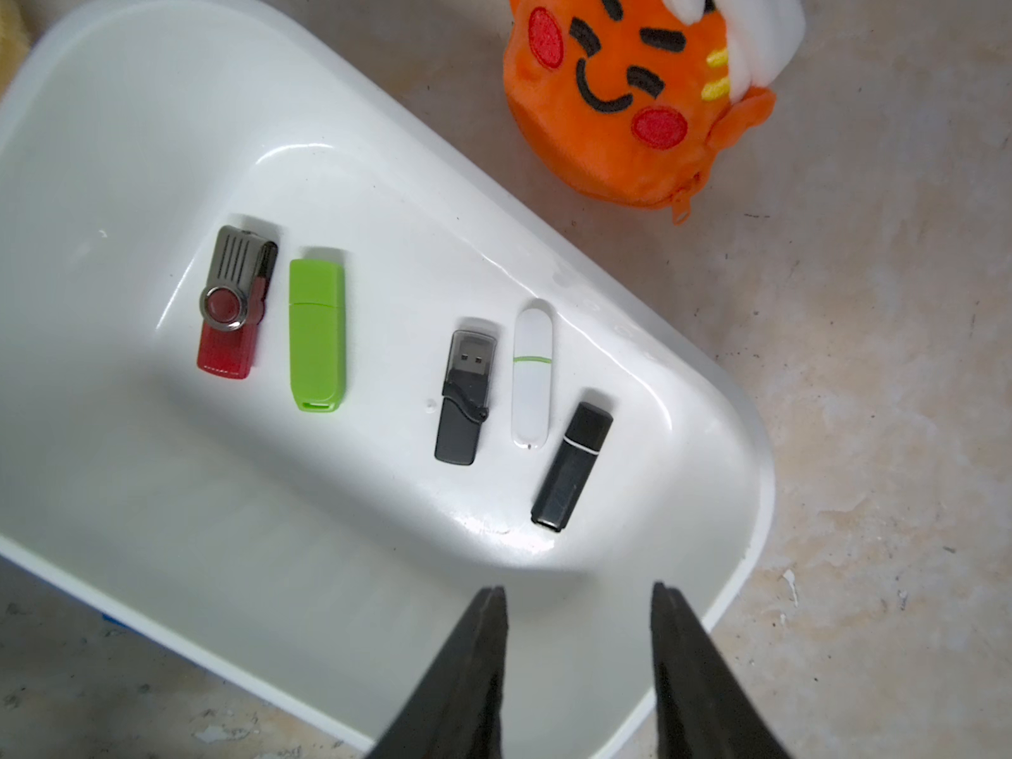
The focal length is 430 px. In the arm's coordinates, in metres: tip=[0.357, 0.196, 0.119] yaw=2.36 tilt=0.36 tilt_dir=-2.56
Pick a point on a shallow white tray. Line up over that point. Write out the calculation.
Shallow white tray: at (140, 460)
Spot straight below the gripper: (545, 464)
Offset right in the picture: about -0.157 m
Offset up in the picture: about 0.010 m
Picture right, in the arm's axes = (cos(yaw), sin(yaw)) = (cos(2.36), sin(2.36)) = (-0.710, 0.704)
Picture up, in the arm's axes = (-sin(yaw), cos(yaw)) = (-0.704, -0.710)
Move = offset right * picture right + offset up * picture up = -0.157 * (-0.710, 0.704) + 0.010 * (-0.704, -0.710) = (0.104, -0.118) m
Target = tip + move = (0.357, 0.196) + (0.104, -0.118) = (0.461, 0.078) m
Length of the move = sqrt(0.104^2 + (-0.118)^2) = 0.157 m
Lined up already (within 0.02 m)? 0.157 >= 0.02, so no
